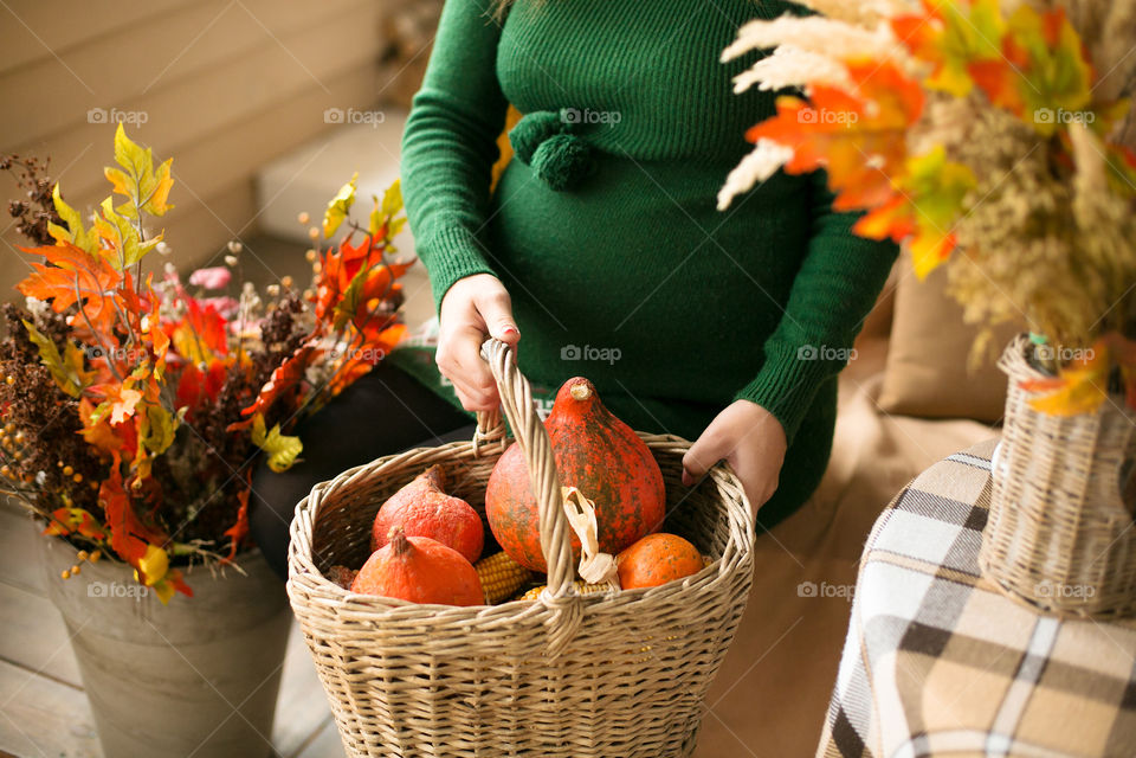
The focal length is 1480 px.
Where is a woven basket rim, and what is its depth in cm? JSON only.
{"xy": [472, 612], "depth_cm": 113.9}
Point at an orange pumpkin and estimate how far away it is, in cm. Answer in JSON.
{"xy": [585, 469], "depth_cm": 130.6}
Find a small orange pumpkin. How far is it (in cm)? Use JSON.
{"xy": [419, 572], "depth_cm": 120.7}
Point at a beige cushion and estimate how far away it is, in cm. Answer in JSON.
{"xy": [938, 357], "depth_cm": 172.8}
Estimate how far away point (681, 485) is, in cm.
141.6
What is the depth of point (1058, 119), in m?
0.920
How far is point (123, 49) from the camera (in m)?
2.297
